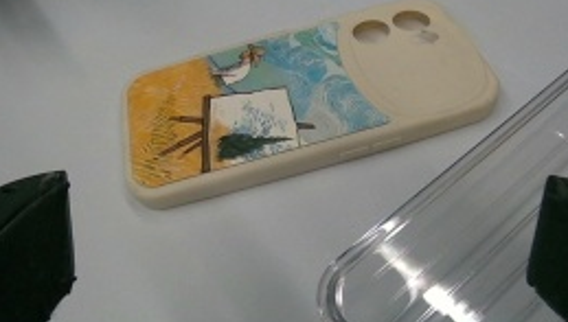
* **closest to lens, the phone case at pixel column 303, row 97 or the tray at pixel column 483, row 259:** tray
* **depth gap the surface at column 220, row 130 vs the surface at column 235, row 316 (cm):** 3.7
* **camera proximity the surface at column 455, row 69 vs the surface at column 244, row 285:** surface at column 244, row 285
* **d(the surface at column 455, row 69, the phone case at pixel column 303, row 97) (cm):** 6.9
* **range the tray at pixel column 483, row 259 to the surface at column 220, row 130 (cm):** 11.7
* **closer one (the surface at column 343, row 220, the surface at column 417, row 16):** surface at column 343, row 220
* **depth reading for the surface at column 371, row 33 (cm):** 24.4
